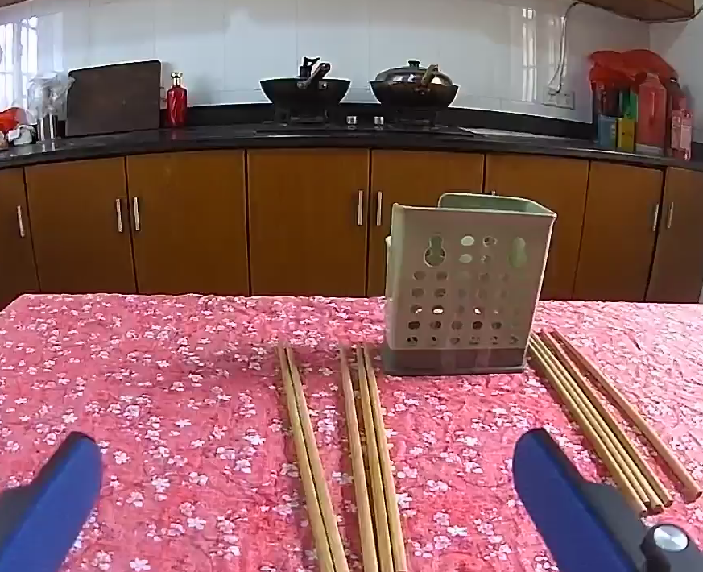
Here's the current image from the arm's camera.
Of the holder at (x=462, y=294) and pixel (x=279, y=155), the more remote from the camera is pixel (x=279, y=155).
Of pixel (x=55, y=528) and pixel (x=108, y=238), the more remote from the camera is pixel (x=108, y=238).
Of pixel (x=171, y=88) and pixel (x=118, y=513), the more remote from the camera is pixel (x=171, y=88).
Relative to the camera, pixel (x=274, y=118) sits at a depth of 5.9 feet.
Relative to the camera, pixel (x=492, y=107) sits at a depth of 6.7 feet.
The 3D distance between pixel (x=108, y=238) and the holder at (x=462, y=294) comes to 4.6 feet.
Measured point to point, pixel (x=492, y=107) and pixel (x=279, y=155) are 3.7 feet apart.
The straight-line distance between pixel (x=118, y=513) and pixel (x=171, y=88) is 6.3 feet.
